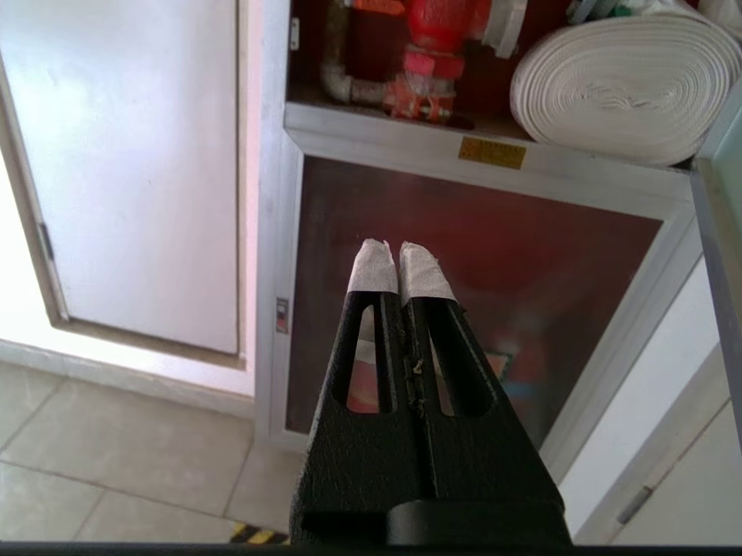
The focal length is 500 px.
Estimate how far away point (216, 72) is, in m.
0.96
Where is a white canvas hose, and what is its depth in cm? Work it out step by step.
Location: (624, 79)
Endpoints: (524, 59), (723, 99)
Size in the image = √((723 - 524)² + (99 - 59)²) = 203 px
True size ≈ 26.4 cm
Distance from the camera = focal length × true size / size in the image = 500 × 26.4 / 203 = 65.0 cm
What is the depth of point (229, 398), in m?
1.42
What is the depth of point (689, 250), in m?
0.75
